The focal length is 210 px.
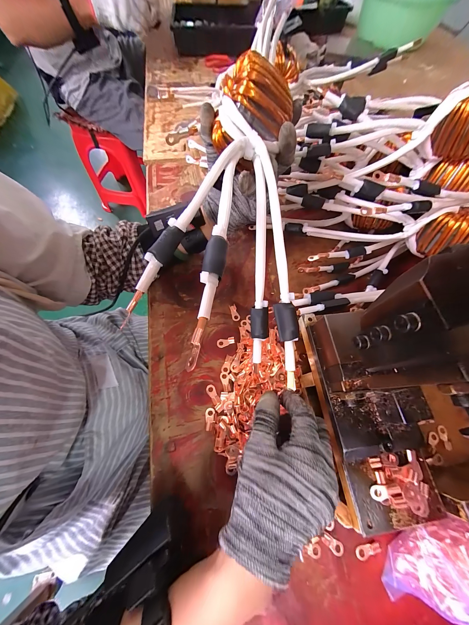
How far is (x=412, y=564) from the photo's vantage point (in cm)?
19.9

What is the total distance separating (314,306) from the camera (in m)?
0.26

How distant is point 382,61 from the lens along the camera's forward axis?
0.39 metres

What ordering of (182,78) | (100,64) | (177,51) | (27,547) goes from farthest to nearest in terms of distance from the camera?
(100,64) → (177,51) → (182,78) → (27,547)

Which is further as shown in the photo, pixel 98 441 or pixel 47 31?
pixel 47 31

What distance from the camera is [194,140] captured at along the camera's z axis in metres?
0.44

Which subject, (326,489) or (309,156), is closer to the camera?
(326,489)

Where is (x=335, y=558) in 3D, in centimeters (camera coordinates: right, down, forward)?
(10.5, 25.4, 21.3)

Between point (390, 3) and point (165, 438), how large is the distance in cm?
133.3

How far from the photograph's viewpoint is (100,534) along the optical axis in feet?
0.99

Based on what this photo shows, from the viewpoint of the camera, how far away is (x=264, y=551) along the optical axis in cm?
13.7

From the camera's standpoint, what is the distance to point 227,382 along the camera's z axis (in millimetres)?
271

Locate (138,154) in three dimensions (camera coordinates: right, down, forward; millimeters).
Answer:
(-476, -781, 1024)

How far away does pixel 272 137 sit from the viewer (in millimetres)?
210

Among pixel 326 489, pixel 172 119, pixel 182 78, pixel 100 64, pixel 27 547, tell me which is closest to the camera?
pixel 326 489

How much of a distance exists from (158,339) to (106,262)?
0.12 m

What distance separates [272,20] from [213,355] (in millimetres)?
430

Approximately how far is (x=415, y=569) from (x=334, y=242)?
402 mm

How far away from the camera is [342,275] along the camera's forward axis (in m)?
0.35

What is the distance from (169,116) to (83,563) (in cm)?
87.4

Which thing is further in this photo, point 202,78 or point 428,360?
point 202,78

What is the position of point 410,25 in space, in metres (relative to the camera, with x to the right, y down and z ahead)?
(0.618, -1.006, 0.724)

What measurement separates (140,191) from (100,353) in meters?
1.22
